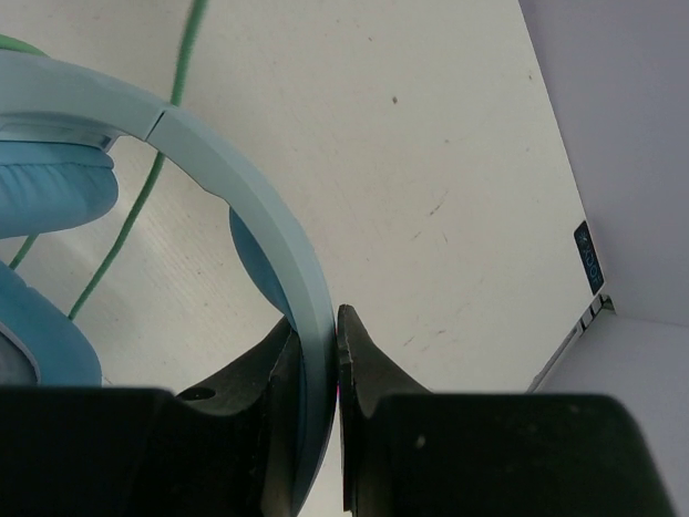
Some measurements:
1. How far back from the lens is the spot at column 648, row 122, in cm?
I'd say 47.2 centimeters.
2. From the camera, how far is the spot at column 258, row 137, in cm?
It's roughly 33.5 centimeters from the lens.
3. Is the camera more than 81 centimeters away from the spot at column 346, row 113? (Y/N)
N
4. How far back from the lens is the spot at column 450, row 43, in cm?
I'd say 43.5 centimeters.
